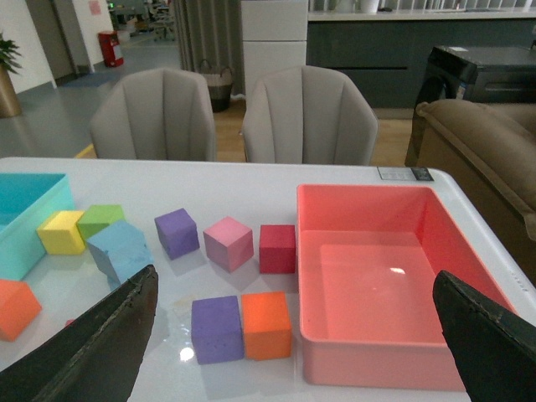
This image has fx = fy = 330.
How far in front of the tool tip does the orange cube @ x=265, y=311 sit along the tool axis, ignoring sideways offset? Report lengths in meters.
0.228m.

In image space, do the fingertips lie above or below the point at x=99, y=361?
Above.

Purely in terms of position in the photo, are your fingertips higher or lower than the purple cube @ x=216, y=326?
Higher.

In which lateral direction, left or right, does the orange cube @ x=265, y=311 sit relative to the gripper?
Left.

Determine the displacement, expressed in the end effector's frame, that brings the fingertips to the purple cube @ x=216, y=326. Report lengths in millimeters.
73mm to the left, 266mm down and 205mm forward.

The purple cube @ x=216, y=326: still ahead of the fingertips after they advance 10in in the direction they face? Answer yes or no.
No.

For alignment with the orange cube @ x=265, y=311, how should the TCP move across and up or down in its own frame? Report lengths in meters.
0.013m to the left and 0.265m down.

